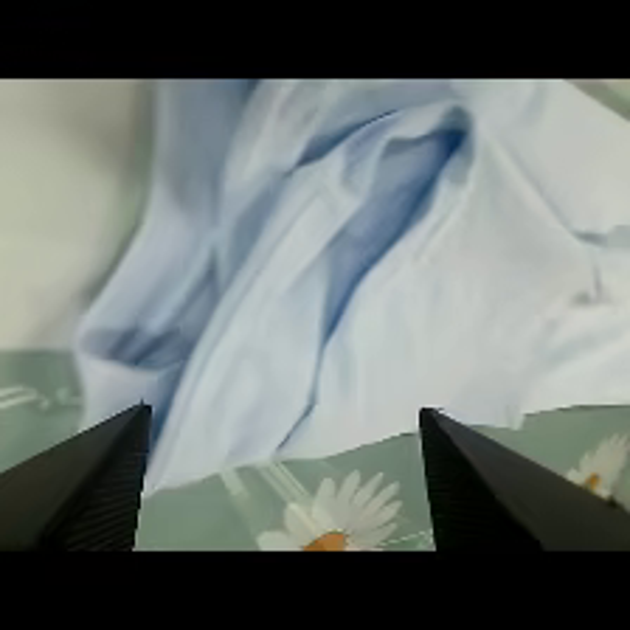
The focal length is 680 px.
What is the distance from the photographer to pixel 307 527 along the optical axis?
35.5 centimetres

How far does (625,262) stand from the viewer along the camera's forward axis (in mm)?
431

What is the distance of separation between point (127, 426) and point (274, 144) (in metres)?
0.151

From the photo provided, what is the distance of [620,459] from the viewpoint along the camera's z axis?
0.586 metres

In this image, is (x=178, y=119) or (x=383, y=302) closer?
(x=178, y=119)

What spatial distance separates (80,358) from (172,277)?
4.2 cm

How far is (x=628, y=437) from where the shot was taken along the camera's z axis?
57.3 centimetres

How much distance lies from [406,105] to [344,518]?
0.222m

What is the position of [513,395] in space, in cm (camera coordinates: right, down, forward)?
(13.7, 4.3, 42.2)

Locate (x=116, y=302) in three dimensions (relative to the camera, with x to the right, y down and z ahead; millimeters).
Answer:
(-59, -8, 227)

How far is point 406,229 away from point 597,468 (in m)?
0.376

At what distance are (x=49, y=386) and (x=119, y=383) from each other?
0.080 feet

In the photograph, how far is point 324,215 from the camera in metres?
0.262

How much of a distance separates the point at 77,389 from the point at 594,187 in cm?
29.1

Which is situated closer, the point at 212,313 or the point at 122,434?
the point at 122,434

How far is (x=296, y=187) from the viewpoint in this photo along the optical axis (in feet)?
0.814

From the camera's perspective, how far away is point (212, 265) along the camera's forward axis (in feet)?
0.798

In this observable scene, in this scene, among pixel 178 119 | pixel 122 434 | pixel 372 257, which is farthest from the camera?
pixel 372 257

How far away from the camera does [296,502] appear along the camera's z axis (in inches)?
13.34

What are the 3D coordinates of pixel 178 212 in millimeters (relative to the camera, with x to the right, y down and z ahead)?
(-38, -38, 225)

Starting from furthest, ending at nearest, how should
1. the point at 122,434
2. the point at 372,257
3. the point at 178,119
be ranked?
the point at 372,257, the point at 178,119, the point at 122,434

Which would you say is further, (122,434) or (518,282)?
(518,282)

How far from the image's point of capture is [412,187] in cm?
28.4
